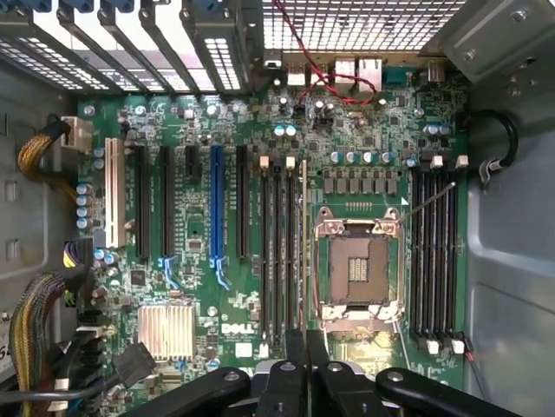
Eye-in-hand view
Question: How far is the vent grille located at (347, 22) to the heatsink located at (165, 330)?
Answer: The estimated distance from the heatsink located at (165, 330) to the vent grille located at (347, 22) is 261 millimetres.

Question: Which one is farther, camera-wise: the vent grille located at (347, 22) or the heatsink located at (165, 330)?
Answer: Between the vent grille located at (347, 22) and the heatsink located at (165, 330), the object deeper in the scene is the heatsink.

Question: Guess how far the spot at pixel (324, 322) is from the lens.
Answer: Looking through the camera, the spot at pixel (324, 322) is about 280 millimetres away.

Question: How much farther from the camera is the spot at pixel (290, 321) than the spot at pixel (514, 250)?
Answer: The difference in camera distance, the spot at pixel (290, 321) minus the spot at pixel (514, 250), is 50 millimetres.

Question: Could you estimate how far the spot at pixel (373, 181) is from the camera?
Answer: The range from the camera to the spot at pixel (373, 181) is 281 millimetres.

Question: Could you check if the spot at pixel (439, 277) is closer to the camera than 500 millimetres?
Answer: yep

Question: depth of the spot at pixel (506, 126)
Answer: The picture puts the spot at pixel (506, 126) at a depth of 229 millimetres.

